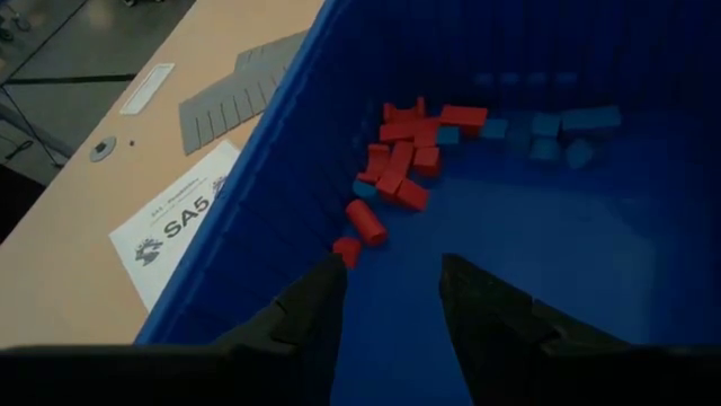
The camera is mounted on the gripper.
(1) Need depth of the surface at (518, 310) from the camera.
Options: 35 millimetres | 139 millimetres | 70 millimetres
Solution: 70 millimetres
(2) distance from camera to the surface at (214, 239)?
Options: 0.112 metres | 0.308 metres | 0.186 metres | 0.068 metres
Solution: 0.308 metres
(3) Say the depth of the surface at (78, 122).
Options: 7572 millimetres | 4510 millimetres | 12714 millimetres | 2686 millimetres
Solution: 2686 millimetres
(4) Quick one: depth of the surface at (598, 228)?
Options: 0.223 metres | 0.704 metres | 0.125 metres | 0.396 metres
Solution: 0.396 metres
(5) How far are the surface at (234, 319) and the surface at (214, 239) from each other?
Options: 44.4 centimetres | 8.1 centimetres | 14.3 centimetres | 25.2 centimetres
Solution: 8.1 centimetres
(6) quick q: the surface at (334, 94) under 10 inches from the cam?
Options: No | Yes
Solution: No
